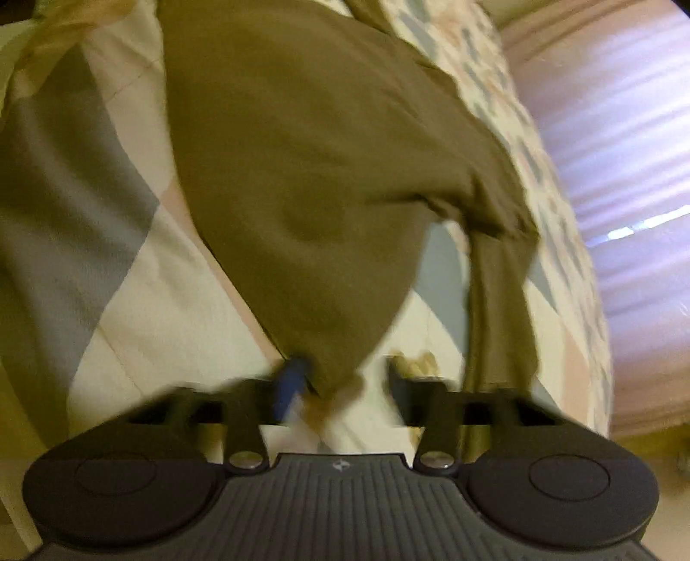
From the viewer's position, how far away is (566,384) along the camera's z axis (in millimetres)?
351

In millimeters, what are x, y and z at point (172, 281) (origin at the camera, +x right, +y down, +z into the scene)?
(-68, -1, 118)

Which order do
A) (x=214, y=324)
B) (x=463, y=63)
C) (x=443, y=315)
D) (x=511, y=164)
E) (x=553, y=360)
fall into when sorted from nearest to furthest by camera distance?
1. (x=214, y=324)
2. (x=443, y=315)
3. (x=553, y=360)
4. (x=511, y=164)
5. (x=463, y=63)

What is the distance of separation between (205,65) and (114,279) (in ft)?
0.43

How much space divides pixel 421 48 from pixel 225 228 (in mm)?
535

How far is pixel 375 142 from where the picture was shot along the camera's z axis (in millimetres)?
207

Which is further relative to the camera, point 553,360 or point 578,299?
point 578,299

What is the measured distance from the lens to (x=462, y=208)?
276 mm

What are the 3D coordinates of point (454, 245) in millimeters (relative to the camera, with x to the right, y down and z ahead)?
(95, -31, 257)

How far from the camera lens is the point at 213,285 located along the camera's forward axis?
129mm

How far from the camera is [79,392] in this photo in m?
0.08

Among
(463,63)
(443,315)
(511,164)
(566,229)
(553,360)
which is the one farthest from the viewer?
(566,229)

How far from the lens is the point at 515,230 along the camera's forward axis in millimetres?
351

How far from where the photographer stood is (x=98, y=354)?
9.2cm

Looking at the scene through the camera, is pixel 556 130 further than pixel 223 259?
Yes

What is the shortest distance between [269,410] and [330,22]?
323mm

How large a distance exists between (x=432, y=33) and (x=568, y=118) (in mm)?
1315

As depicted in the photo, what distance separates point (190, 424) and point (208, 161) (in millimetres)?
121

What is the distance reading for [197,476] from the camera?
4.7cm

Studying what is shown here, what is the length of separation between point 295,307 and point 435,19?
92.2 cm

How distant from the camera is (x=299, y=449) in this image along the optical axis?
13.4 centimetres

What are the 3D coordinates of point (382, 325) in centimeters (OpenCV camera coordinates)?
(2.3, 2.3, 17.3)

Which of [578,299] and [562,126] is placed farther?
[562,126]
